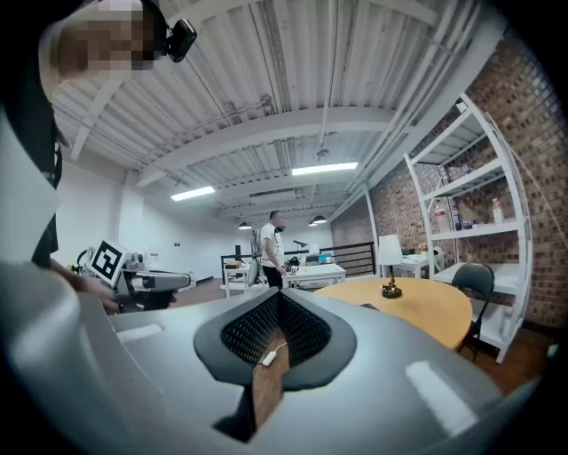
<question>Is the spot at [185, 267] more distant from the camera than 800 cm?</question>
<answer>No</answer>
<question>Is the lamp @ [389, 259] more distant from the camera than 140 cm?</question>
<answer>No</answer>
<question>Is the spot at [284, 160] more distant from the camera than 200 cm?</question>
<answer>Yes</answer>
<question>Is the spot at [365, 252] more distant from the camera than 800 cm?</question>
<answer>No</answer>
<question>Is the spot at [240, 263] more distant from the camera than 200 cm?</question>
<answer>Yes</answer>
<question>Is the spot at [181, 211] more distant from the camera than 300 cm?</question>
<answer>Yes</answer>
